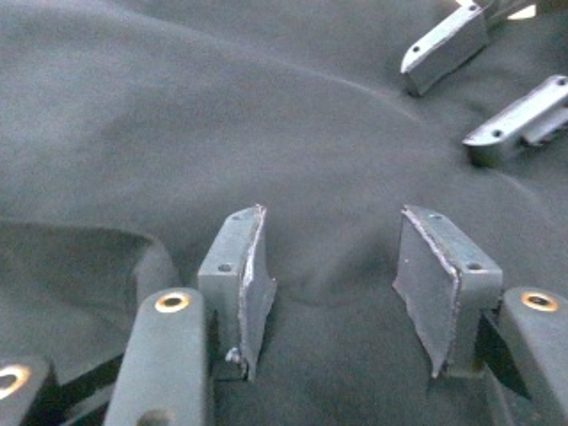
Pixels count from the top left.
Now determine: the cloth @ (x=141, y=134) or the surface at (x=174, y=325), which is farther from the camera? Answer in a sentence.
Seen from the camera, of the cloth @ (x=141, y=134) and the surface at (x=174, y=325) the further one is the cloth @ (x=141, y=134).
So how far away from us is the surface at (x=510, y=260) in this picture? Roughly is fine. Answer in a sentence.
Along the camera's viewing axis, the surface at (x=510, y=260) is 14cm out.
Does the surface at (x=249, y=268) lie beyond 10cm of the camera? True or false?
false
In this image, is the surface at (x=307, y=18) over 10cm away from the camera? True or false?
true
The surface at (x=93, y=306) is less than 5cm from camera, true? True or false?
false
